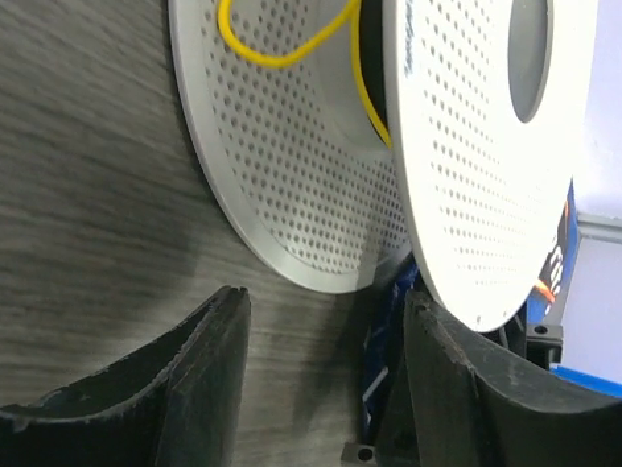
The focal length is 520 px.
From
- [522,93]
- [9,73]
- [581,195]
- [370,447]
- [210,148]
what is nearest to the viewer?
[9,73]

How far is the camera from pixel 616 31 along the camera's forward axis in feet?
1.079

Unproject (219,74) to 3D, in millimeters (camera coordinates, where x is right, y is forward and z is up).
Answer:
(-26, 152, 46)

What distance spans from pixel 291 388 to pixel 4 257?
0.124m

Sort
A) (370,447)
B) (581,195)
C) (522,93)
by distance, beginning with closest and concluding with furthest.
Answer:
1. (522,93)
2. (370,447)
3. (581,195)

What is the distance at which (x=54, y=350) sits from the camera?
127mm

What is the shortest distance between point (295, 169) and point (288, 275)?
0.038 m

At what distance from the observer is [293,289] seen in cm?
19.8

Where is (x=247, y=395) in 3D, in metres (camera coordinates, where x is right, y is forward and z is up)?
(-0.023, 0.187, -0.058)

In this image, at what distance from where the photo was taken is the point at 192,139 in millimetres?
149

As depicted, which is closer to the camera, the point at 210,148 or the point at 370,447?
the point at 210,148

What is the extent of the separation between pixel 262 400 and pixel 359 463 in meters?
0.048

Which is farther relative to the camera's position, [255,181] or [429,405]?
[255,181]

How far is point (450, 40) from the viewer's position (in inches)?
4.70

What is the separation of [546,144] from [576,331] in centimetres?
62.3

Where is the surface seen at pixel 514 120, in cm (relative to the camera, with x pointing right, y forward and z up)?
(6.7, 16.8, 3.7)

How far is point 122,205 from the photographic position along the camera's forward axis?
13.5 centimetres

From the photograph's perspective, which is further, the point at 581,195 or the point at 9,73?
the point at 581,195

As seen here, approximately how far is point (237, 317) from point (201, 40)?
7.7cm

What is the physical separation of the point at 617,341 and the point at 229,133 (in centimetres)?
72.2

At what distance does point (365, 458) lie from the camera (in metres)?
0.208

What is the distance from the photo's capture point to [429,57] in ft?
0.369

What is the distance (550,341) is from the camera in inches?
9.10
